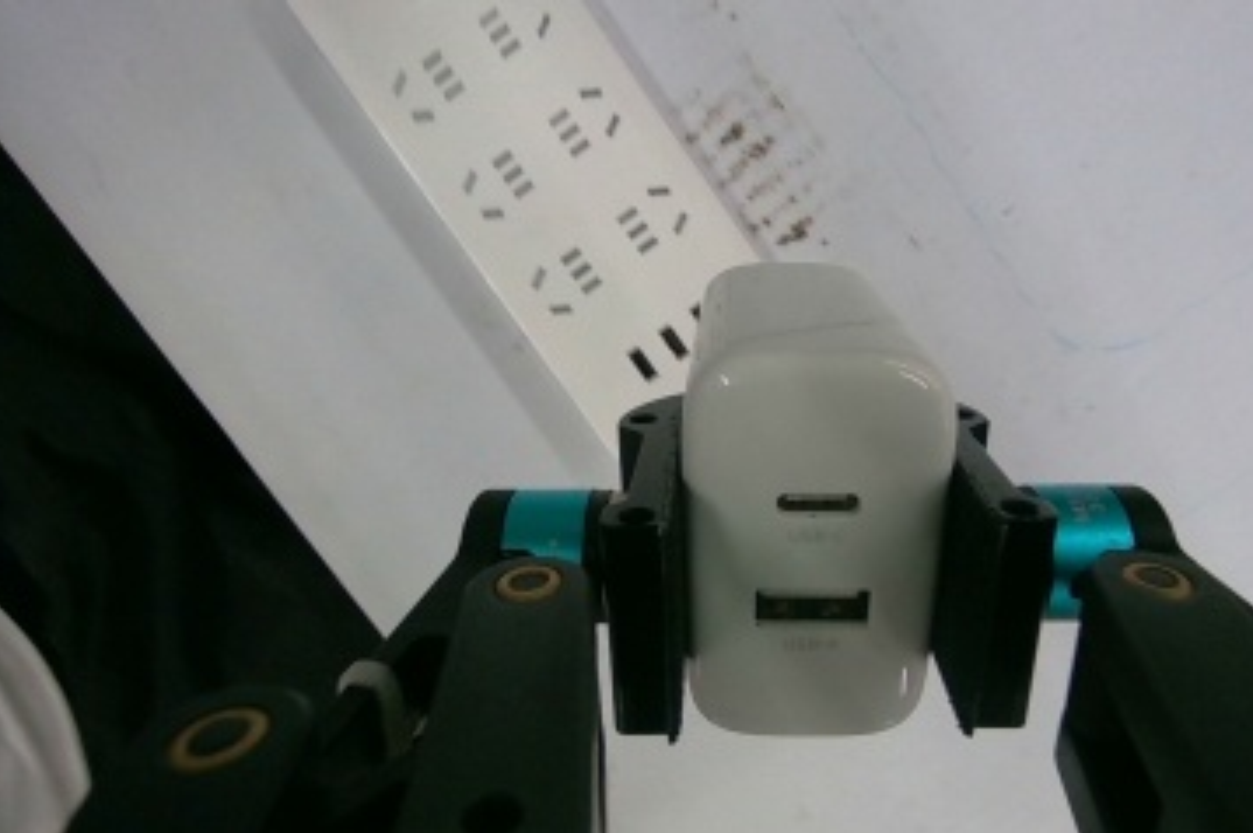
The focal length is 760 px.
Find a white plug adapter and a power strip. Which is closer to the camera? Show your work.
White plug adapter: at (817, 407), depth ≈ 8.1 cm
Power strip: at (491, 85), depth ≈ 26.8 cm
Compare the depths: 8.1 < 26.8
Answer: white plug adapter
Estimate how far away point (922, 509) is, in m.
0.09
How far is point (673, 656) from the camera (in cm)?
8.5
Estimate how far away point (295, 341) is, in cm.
30.8
